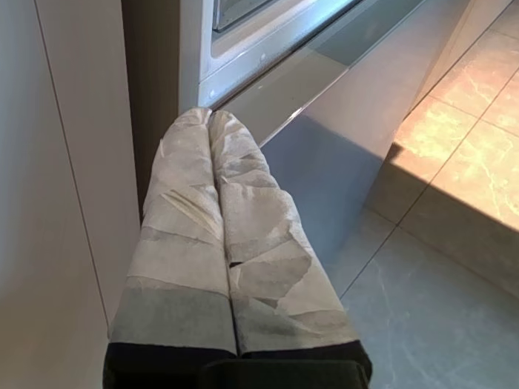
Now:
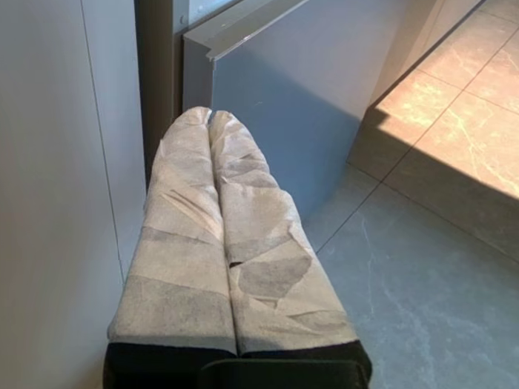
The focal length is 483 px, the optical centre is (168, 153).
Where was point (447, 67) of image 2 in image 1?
[461, 92]
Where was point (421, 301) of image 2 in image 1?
[447, 367]
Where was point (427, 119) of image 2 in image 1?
[443, 152]
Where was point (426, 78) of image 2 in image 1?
[440, 105]
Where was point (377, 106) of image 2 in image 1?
[392, 139]
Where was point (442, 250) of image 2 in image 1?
[467, 305]
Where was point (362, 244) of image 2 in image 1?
[379, 298]
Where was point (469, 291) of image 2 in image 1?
[499, 354]
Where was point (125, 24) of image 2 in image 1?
[117, 129]
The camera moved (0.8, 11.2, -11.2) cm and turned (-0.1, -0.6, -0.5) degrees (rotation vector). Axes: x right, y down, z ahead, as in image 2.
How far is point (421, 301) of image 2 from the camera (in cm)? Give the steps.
Same point in image 1: (447, 367)
Lens distortion: small
With the camera's turn undone = (447, 367) rotated by (0.1, 0.6, 0.5) degrees = (452, 370)
Shift in y = 370 − 301 = 69 px
Pixels from centre = 370 − 153 = 217 px
Depth = (focal length × move down − pixels from centre × move ahead) / shift = (483 × 11.2 − 217 × (-11.2)) / 69 = (5409.6 − (-2430.4)) / 69 = 7840 / 69 = 113.6 cm
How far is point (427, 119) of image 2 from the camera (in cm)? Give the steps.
Same point in image 1: (443, 152)
Lens distortion: small
With the camera's turn undone = (443, 152) rotated by (0.1, 0.6, 0.5) degrees = (450, 154)
Shift in y = 154 − 119 = 35 px
Pixels from centre = 154 − 153 = 1 px
Depth = (focal length × move down − pixels from centre × move ahead) / shift = (483 × 11.2 − 1 × (-11.2)) / 35 = (5409.6 − (-11.2)) / 35 = 5420.8 / 35 = 154.9 cm
